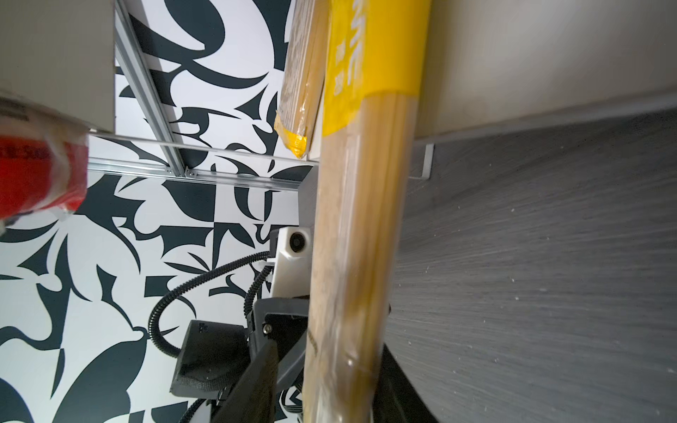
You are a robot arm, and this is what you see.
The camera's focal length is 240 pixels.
**To avoid crossing, the arm entering from the image's left edge should take which object, the red-ended spaghetti packet at (43,143) or the barcoded yellow-ended spaghetti packet at (379,30)? Return JSON.**
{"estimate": "the red-ended spaghetti packet"}

**If an ultrasonic sensor beside the lens pinged both, which echo would return last: the red-ended spaghetti packet at (43,143) or the barcoded yellow-ended spaghetti packet at (379,30)? Return JSON.**
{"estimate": "the red-ended spaghetti packet"}

**Suppose a depth sensor read the red-ended spaghetti packet at (43,143) as exactly as far away as the barcoded yellow-ended spaghetti packet at (379,30), and the reading for the barcoded yellow-ended spaghetti packet at (379,30) was accurate. Was the reading for the red-ended spaghetti packet at (43,143) too low or too high? Return JSON.**
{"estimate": "too low"}

**If I drag the red-ended spaghetti packet at (43,143) straight away from the barcoded yellow-ended spaghetti packet at (379,30), which way does it move in the image, right or left? Return JSON.**
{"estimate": "left"}

